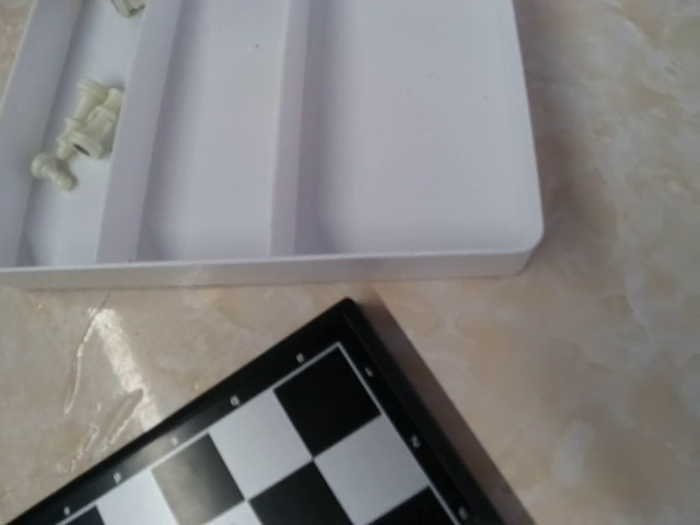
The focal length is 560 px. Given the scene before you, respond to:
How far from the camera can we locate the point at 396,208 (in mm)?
244

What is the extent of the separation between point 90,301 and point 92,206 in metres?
0.052

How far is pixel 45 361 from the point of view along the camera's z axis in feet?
0.855

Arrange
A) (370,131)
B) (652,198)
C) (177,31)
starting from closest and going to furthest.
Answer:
1. (652,198)
2. (370,131)
3. (177,31)

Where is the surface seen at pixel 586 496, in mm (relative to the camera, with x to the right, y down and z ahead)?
(94, 90, 197)

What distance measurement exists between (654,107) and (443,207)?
4.38 inches

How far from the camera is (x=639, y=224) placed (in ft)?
0.726

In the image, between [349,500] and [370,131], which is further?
[370,131]

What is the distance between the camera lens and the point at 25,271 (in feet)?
0.798

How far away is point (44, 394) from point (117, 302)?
0.202 feet

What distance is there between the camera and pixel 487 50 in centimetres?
25.7

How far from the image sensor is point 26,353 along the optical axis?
264mm

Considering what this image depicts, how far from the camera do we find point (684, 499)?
18.8cm

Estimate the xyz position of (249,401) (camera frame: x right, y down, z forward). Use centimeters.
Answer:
(-3.8, 5.5, 21.7)

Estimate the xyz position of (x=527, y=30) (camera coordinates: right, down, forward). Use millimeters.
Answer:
(91, -116, 258)

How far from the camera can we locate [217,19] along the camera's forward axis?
0.298 m

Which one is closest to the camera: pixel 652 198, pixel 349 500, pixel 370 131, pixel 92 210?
pixel 349 500

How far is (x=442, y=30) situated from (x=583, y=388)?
7.16 inches

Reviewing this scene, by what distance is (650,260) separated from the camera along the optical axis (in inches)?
8.50

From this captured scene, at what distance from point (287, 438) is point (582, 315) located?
128 millimetres

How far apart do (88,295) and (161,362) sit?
56mm

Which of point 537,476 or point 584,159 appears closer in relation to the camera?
point 537,476

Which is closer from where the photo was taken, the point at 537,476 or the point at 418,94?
the point at 537,476
